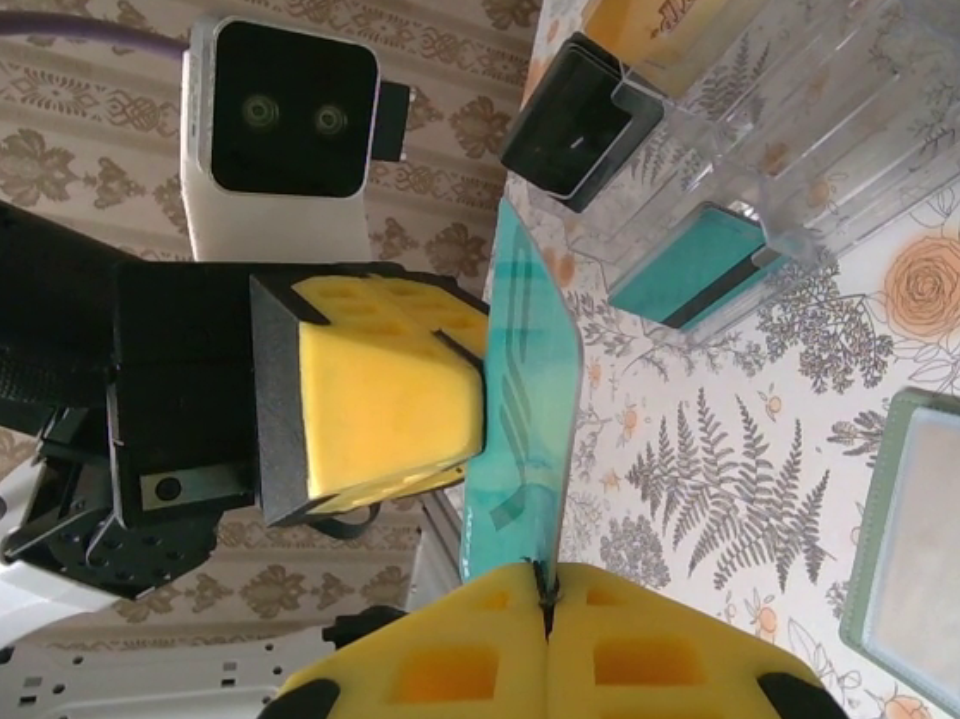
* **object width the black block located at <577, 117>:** 5.6 cm
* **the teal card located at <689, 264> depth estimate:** 33.3 cm
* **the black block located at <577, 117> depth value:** 33.2 cm
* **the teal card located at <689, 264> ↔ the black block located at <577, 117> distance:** 9.1 cm
